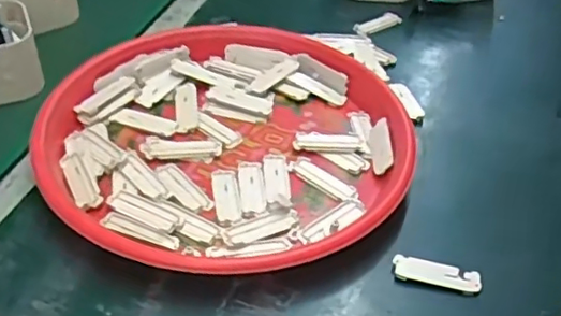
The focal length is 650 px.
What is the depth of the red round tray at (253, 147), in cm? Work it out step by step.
Edge pixels: (28, 149), (417, 149)
Real span ≈ 31.7 cm
Span in pixels = 417 - 28 = 389 px
Distance = focal length * real span / span in pixels = 650 * 31.7 / 389 = 53.0 cm
